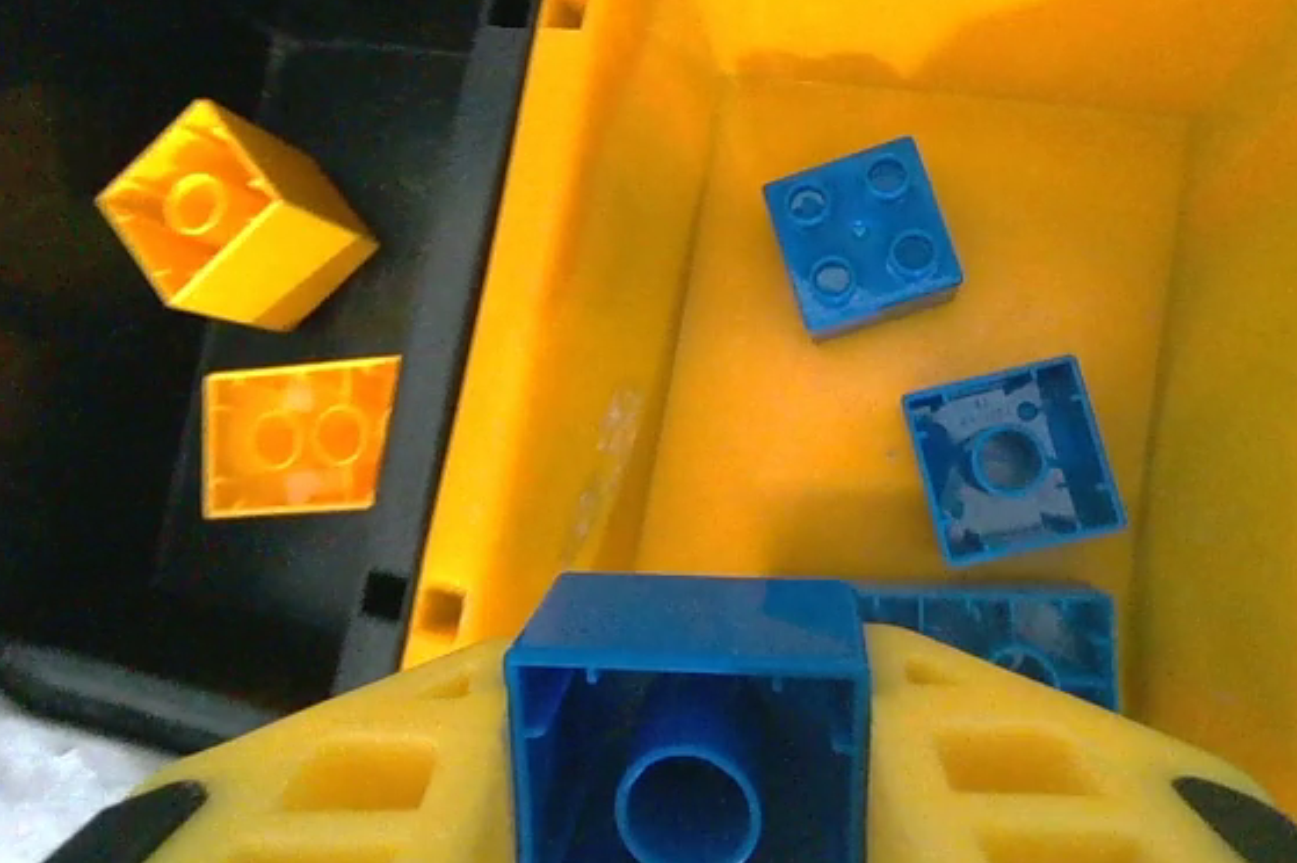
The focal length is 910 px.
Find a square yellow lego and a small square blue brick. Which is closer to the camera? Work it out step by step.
Square yellow lego: pixel (237, 228), depth ≈ 19.0 cm
Small square blue brick: pixel (1010, 453), depth ≈ 16.4 cm
Comparison: 16.4 < 19.0
Closer to the camera: small square blue brick
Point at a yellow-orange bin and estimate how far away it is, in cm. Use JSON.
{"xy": [1133, 31], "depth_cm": 15.4}
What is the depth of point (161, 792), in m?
0.063
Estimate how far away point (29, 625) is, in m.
0.190
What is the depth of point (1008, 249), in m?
0.188
